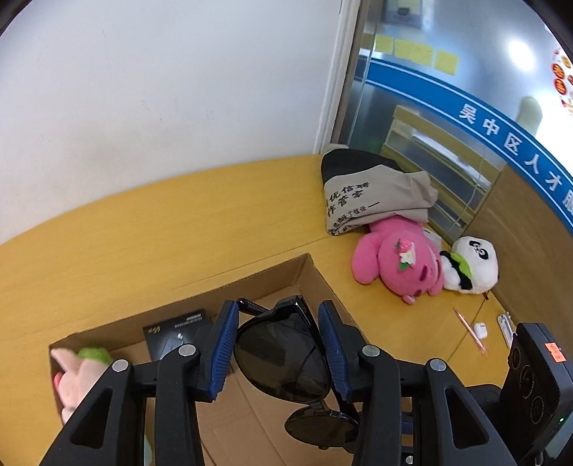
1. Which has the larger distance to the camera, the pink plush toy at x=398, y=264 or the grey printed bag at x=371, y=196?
grey printed bag
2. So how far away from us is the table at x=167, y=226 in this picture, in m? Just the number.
0.488
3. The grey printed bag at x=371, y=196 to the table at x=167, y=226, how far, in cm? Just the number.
47.1
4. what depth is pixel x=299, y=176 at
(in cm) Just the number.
73.4
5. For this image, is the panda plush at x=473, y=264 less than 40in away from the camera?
Yes
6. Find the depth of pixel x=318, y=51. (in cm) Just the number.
59.1
